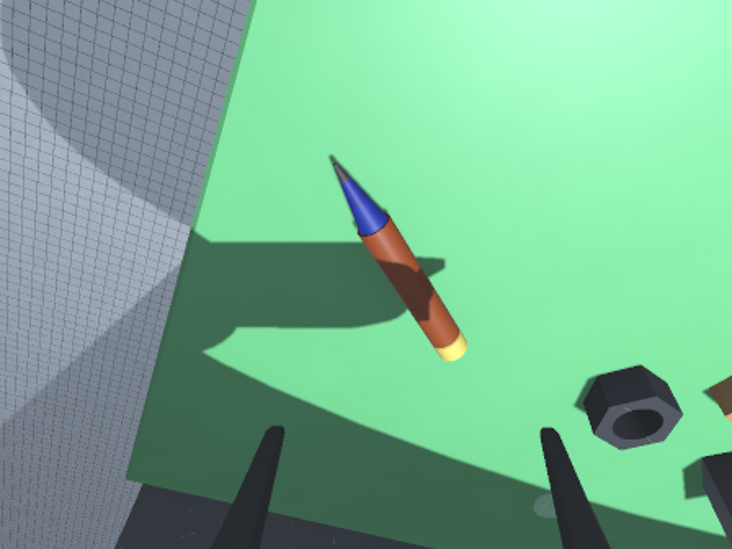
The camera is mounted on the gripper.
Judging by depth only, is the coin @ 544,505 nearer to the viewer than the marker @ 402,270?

No

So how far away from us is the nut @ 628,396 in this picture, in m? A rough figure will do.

It's roughly 0.21m from the lens.

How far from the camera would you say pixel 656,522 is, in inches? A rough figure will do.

Somewhere near 11in.

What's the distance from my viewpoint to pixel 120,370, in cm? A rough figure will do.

Around 165cm.

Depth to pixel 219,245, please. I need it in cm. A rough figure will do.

Somewhere near 19cm.

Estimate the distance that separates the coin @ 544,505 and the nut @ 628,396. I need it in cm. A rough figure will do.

My estimate is 11cm.

